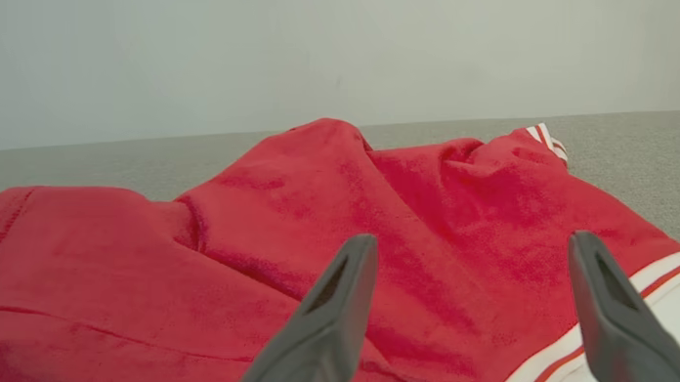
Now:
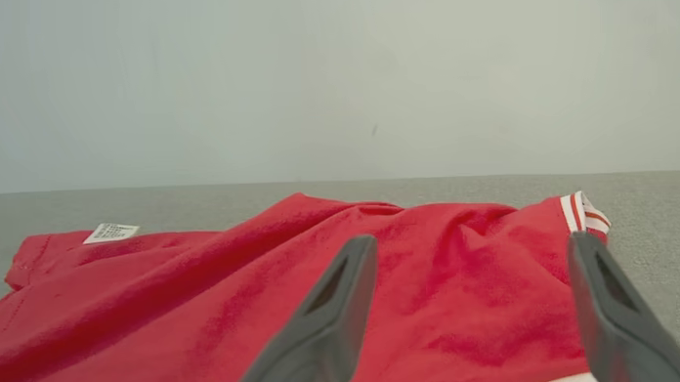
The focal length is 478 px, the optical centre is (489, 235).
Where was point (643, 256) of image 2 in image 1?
[603, 184]
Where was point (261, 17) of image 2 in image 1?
out of view
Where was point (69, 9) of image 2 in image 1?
out of view
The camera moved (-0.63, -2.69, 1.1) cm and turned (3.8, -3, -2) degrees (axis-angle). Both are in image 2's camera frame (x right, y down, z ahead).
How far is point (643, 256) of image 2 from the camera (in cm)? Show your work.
In image 1: (603, 184)
Lens distortion: small
Corrected for the turn = (603, 184) rotated by (-3.8, 3, 2) degrees = (630, 220)
Shift in y = 220 - 256 = -36 px
Pixels from centre = 220 - 235 = -15 px
Depth = (focal length * move down - pixels from centre * move ahead) / shift = (478 * (-2.69) - (-15) * 1.1) / (-36) = (-1285.82 - (-16.5)) / (-36) = -1269.32 / (-36) = 35.3 cm
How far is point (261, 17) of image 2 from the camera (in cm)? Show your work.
In image 1: out of view, so can't triangulate
Depth by eye ~ 58.9 cm
